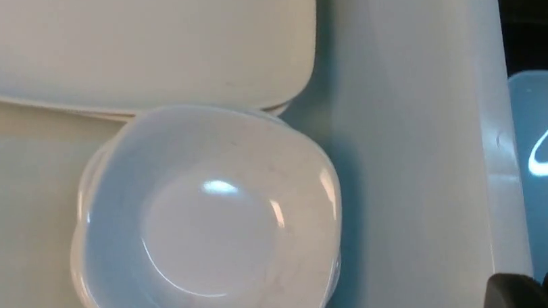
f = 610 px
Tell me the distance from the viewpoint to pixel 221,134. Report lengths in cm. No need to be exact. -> 32 cm
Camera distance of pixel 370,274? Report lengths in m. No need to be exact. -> 0.33 m
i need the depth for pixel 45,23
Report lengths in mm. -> 343 mm
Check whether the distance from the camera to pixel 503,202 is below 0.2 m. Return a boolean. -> False
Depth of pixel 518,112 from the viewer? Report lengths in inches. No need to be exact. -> 17 in
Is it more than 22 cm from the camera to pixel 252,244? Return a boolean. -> True
